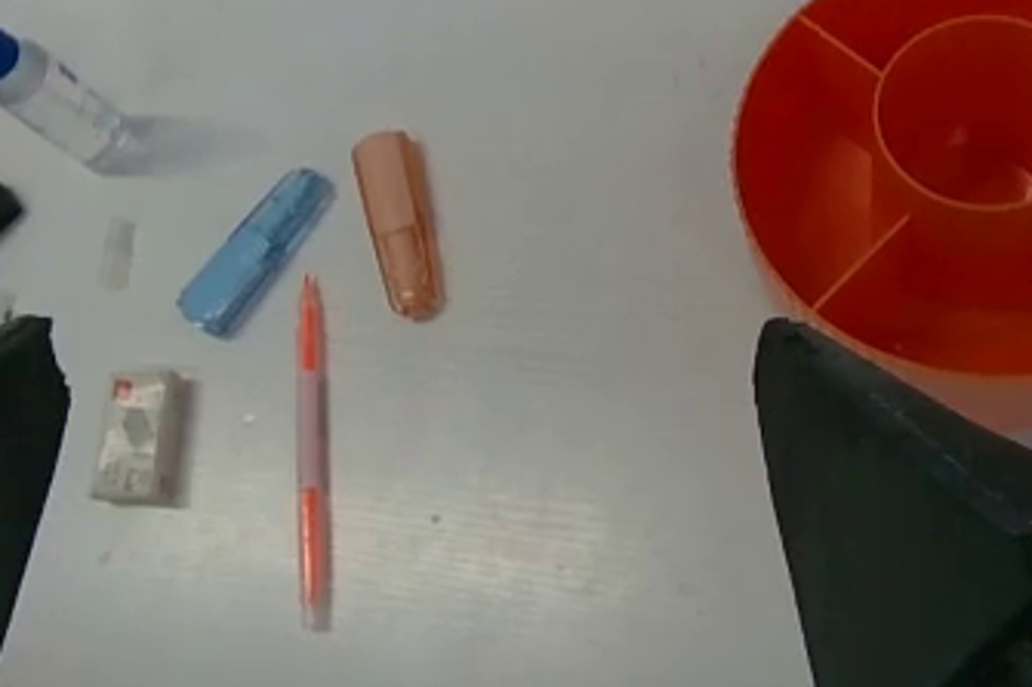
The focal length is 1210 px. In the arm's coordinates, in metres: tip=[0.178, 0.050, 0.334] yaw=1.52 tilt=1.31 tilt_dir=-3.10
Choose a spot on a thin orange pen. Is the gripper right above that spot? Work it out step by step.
Thin orange pen: pixel (312, 361)
Spot straight below the gripper: (729, 600)
Gap right in the picture ≈ -0.164 m
Gap up in the picture ≈ 0.099 m
Picture right, in the arm's axes = (cos(yaw), sin(yaw)) = (cos(1.52), sin(1.52)) = (0.051, 0.999)
Picture up, in the arm's axes = (-sin(yaw), cos(yaw)) = (-0.999, 0.051)
Move = gap right × picture right + gap up × picture up = -0.164 × (0.051, 0.999) + 0.099 × (-0.999, 0.051) = (-0.107, -0.159) m
Goal = tip + move = (0.178, 0.050) + (-0.107, -0.159) = (0.071, -0.109) m
Distance to move = √((-0.107)² + (-0.159)²) = 0.192 m
Lined up (within 0.02 m)? 0.192 ≥ 0.02, so no
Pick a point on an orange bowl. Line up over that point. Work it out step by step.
Orange bowl: pixel (996, 146)
Spot straight below the gripper: (729, 600)
Gap right in the picture ≈ 0.107 m
Gap up in the picture ≈ 0.139 m
Picture right, in the arm's axes = (cos(yaw), sin(yaw)) = (cos(1.52), sin(1.52)) = (0.051, 0.999)
Picture up, in the arm's axes = (-sin(yaw), cos(yaw)) = (-0.999, 0.051)
Move = gap right × picture right + gap up × picture up = 0.107 × (0.051, 0.999) + 0.139 × (-0.999, 0.051) = (-0.133, 0.114) m
Goal = tip + move = (0.178, 0.050) + (-0.133, 0.114) = (0.045, 0.164) m
Distance to move = √((-0.133)² + 0.114²) = 0.175 m
Lined up before moving (within 0.02 m)? 0.175 ≥ 0.02, so no
